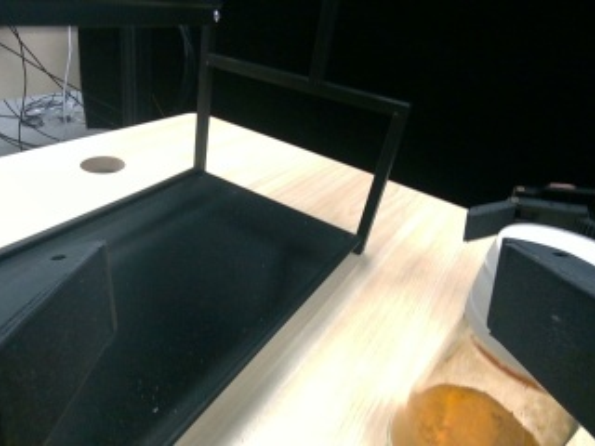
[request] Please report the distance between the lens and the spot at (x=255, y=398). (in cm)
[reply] Approx. 21.8 centimetres
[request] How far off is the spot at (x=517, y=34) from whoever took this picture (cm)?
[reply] Approx. 65.3 centimetres
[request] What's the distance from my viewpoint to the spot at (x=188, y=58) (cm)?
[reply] Approx. 124.2 centimetres
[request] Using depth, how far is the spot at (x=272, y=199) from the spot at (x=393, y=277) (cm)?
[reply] Approx. 13.4 centimetres
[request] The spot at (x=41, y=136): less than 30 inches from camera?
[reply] No
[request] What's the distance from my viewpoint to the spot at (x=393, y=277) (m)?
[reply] Approx. 0.340 metres
